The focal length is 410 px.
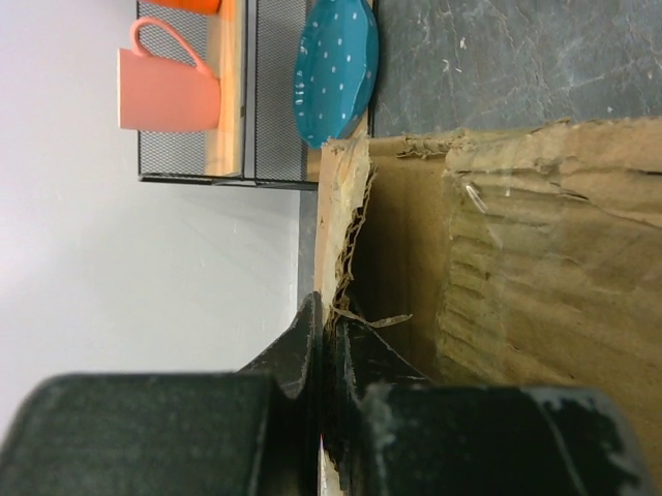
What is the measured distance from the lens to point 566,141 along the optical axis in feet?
0.271

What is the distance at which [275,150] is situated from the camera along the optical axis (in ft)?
2.138

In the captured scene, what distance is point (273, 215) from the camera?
0.692m

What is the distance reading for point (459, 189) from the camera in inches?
4.34

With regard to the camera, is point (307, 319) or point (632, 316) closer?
point (632, 316)

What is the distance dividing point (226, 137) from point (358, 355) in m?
0.406

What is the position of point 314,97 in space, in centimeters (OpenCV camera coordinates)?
(-3.1, -21.3, 56.6)

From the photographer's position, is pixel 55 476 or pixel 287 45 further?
pixel 287 45

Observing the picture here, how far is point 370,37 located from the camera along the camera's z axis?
43.7 centimetres

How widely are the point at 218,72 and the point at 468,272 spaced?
45.8 centimetres

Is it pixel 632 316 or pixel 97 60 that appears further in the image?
pixel 97 60

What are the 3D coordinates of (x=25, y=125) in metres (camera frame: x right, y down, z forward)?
(-0.405, -0.162, 0.521)

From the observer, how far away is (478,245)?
0.336ft

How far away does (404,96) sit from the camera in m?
0.436

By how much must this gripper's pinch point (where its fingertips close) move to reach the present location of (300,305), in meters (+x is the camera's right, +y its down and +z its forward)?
(-0.061, 0.076, 0.546)

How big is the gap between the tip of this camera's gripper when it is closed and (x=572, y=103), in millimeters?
240

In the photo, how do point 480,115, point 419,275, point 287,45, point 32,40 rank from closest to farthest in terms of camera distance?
point 419,275 < point 480,115 < point 32,40 < point 287,45

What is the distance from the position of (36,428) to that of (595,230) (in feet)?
0.289

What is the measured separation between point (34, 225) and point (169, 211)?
0.559 ft

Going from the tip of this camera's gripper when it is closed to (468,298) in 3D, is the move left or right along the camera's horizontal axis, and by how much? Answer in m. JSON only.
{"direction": "right", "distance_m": 0.036}

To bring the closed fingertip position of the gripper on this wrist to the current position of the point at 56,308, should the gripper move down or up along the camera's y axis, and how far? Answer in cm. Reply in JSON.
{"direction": "down", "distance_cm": 6.3}

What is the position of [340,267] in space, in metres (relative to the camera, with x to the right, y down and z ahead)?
(0.001, 0.005, 0.109)

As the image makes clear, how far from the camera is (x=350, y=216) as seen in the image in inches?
4.18

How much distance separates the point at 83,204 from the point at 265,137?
277 millimetres

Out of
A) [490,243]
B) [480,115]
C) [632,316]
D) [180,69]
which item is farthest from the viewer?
[180,69]

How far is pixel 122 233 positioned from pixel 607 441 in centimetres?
65.0

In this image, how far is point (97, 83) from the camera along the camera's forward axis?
1.818ft
